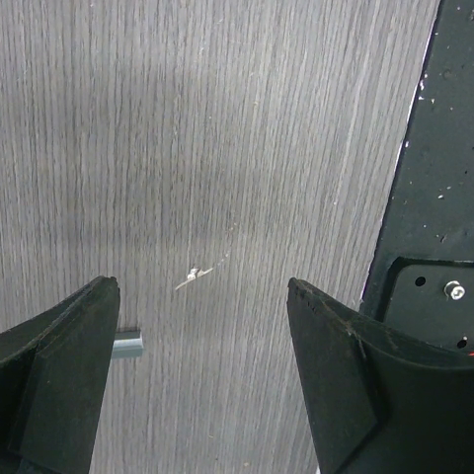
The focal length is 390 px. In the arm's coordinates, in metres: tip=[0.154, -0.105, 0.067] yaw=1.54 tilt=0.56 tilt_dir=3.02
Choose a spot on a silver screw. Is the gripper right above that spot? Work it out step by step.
Silver screw: at (453, 290)
Where the gripper would land: (195, 239)
Error right in the picture ≈ 0.153 m
Error up in the picture ≈ -0.035 m
Picture right, in the arm's axes = (cos(yaw), sin(yaw)) = (cos(1.54), sin(1.54)) = (0.031, 1.000)
Picture up, in the arm's axes = (-sin(yaw), cos(yaw)) = (-1.000, 0.031)
Move = error right × picture right + error up × picture up = 0.153 × (0.031, 1.000) + (-0.035) × (-1.000, 0.031) = (0.040, 0.152) m
New position = tip + move = (0.154, -0.105) + (0.040, 0.152) = (0.194, 0.047) m
Length of the move = √(0.040² + 0.152²) = 0.157 m
Lined up (within 0.02 m)? 0.157 ≥ 0.02, so no
